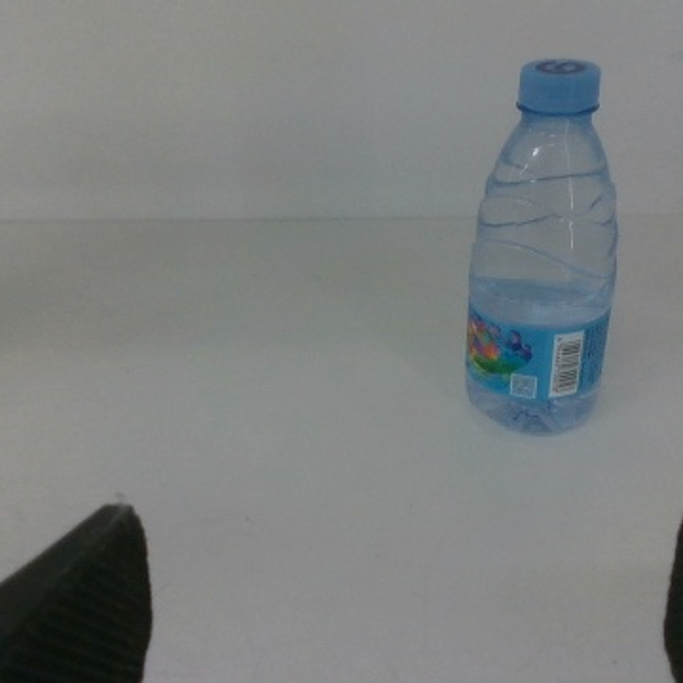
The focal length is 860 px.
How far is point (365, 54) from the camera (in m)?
0.56
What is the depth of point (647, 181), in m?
0.61
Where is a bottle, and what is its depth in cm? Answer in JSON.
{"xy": [543, 258], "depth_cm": 35.7}
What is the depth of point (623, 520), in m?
0.35
